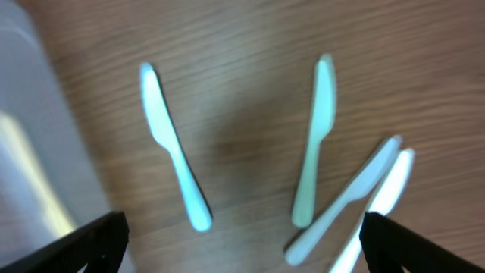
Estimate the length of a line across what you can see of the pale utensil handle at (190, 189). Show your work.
Actual span ≈ 10.0 cm
Endpoints: (176, 147), (204, 230)
Span in the image = √((204 − 176)² + (230 − 147)²) = 88 px
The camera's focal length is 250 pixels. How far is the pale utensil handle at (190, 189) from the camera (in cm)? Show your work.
Depth = focal length × actual span ÷ span in the image = 250 × 10.0 ÷ 88 = 28.4 cm
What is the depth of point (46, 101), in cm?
25.2
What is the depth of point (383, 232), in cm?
8.0
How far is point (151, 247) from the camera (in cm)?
28.1
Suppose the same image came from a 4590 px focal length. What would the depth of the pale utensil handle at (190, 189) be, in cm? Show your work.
Depth = focal length × actual span ÷ span in the image = 4590 × 10.0 ÷ 88 = 521.6 cm
